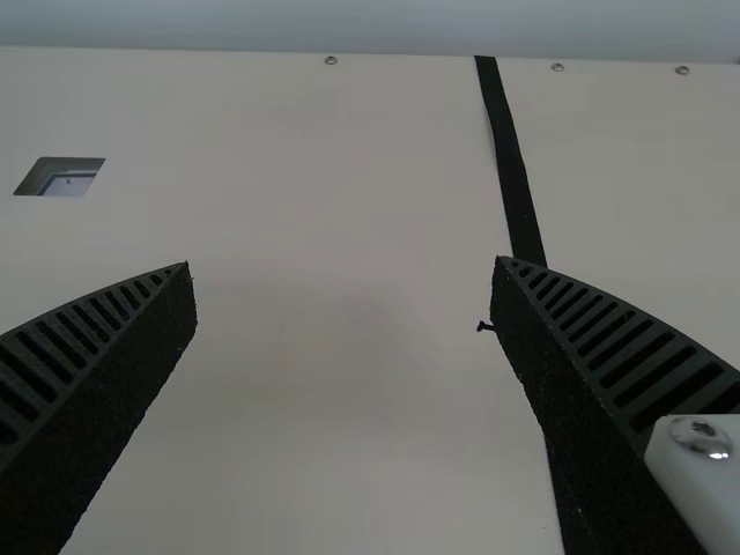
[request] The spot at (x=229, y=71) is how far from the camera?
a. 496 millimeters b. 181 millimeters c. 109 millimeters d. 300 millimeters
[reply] a.
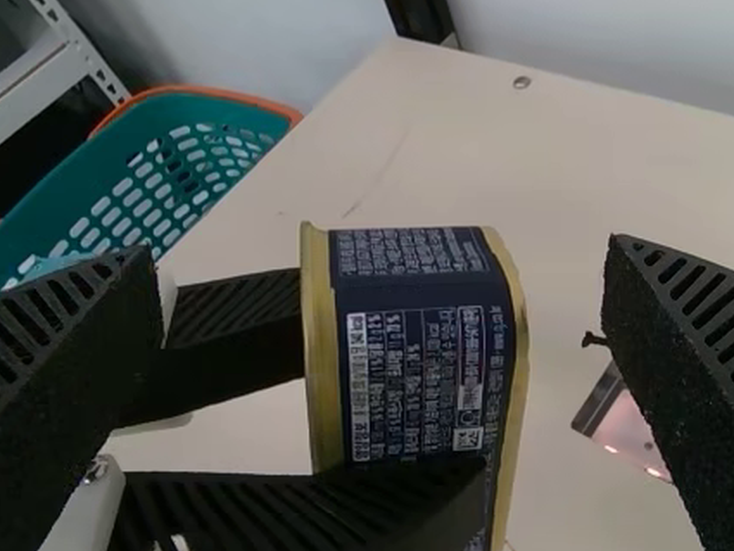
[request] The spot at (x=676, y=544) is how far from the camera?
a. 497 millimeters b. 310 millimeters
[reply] b.
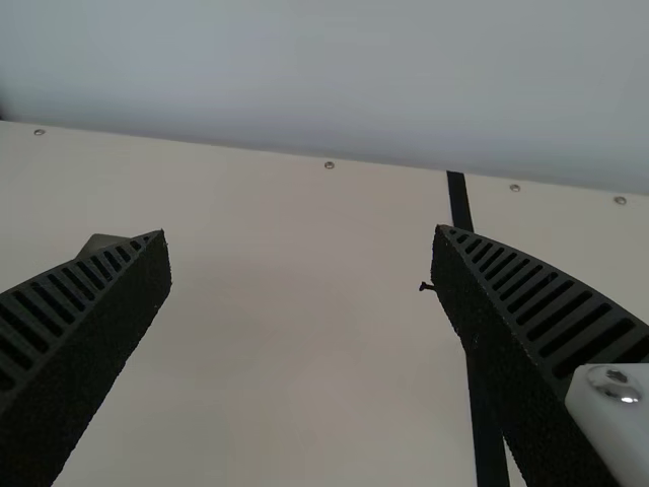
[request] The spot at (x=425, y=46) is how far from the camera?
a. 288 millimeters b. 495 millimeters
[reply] b.
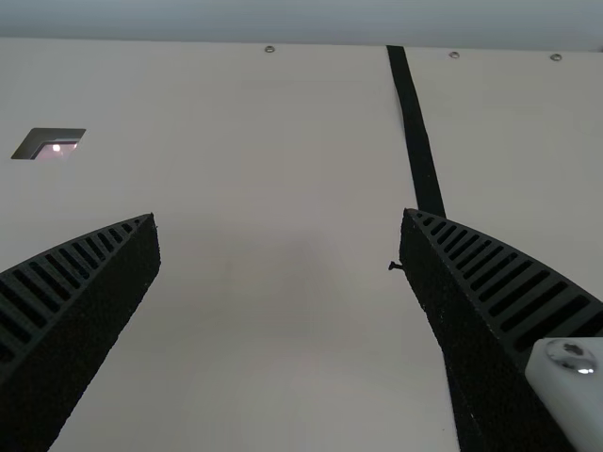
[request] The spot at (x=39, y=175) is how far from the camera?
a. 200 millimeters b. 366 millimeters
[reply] b.
